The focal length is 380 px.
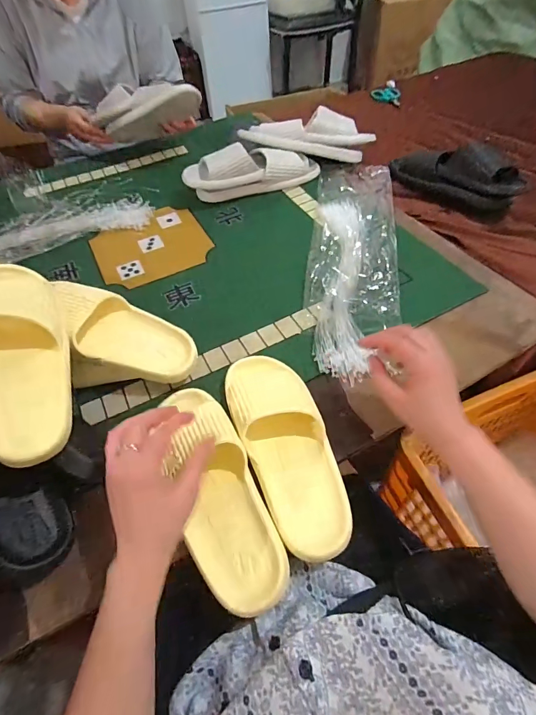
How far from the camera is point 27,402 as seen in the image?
0.38 metres

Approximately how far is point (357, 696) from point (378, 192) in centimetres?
80.2

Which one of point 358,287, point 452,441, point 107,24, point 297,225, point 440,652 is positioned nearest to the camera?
point 440,652

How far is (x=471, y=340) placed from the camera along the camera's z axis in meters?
0.55

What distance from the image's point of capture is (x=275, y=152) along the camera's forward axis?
81.8 centimetres

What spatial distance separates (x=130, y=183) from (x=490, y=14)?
172.5cm

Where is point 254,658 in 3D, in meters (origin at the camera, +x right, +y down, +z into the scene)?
(-0.013, 0.292, 0.370)

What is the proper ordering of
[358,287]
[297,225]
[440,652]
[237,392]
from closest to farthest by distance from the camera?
[440,652], [237,392], [358,287], [297,225]

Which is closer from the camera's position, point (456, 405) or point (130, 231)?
point (456, 405)

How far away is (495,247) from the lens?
679mm

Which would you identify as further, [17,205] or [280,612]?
[17,205]

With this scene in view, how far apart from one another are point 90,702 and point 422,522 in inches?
20.26

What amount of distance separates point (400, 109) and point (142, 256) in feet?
2.92

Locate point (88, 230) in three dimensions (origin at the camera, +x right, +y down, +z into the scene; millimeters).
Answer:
(-374, -264, 793)

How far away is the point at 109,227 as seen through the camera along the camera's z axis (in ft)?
2.61

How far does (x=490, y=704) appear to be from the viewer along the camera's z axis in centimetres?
24.1

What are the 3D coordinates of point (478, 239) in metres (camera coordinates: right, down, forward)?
(0.386, -0.217, 0.696)

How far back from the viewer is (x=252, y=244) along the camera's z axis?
2.476ft

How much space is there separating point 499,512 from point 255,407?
261 millimetres

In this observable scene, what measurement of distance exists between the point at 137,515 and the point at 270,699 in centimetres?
19.0

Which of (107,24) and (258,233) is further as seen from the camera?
(107,24)

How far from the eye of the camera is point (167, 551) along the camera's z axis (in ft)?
1.11

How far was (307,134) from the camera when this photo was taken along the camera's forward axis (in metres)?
0.86
